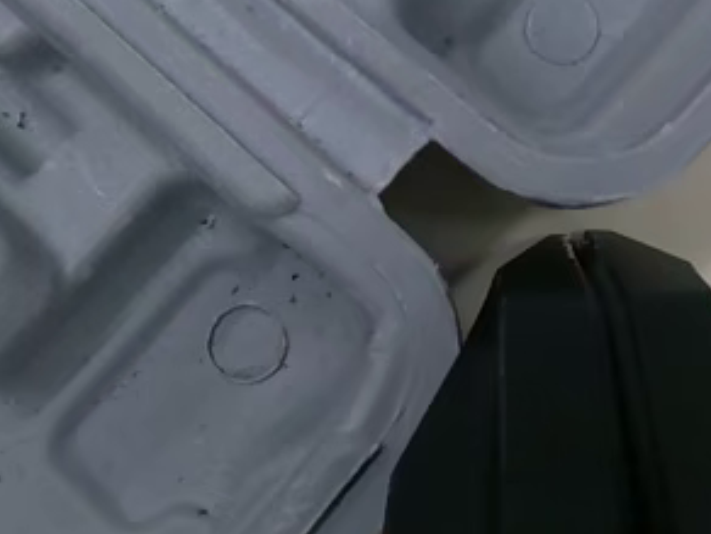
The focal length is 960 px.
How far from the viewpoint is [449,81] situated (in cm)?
8.6

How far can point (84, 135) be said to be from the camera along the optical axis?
0.318 feet

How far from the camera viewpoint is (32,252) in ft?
0.322

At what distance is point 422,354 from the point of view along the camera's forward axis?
8.2 cm

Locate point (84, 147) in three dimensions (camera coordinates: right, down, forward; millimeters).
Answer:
(-26, -12, 97)

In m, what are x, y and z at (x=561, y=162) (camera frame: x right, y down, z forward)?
(0.018, -0.009, 0.081)

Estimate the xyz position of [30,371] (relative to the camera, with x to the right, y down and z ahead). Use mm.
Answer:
(-33, 10, 106)

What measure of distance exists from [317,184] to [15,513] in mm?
50

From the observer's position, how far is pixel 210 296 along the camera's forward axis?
103mm

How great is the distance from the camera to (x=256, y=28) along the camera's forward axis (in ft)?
0.289

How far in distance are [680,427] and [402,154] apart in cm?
3.5

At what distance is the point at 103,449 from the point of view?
0.347ft

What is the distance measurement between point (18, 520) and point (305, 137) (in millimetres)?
52

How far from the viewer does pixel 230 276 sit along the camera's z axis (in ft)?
0.335

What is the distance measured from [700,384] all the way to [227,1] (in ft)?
0.178

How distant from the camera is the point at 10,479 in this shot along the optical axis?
107 mm

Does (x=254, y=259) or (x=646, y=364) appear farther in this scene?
(x=254, y=259)

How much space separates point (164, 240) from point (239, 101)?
20 mm

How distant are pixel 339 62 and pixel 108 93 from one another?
0.023 m

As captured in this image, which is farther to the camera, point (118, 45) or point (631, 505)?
point (118, 45)

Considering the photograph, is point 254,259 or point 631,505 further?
point 254,259
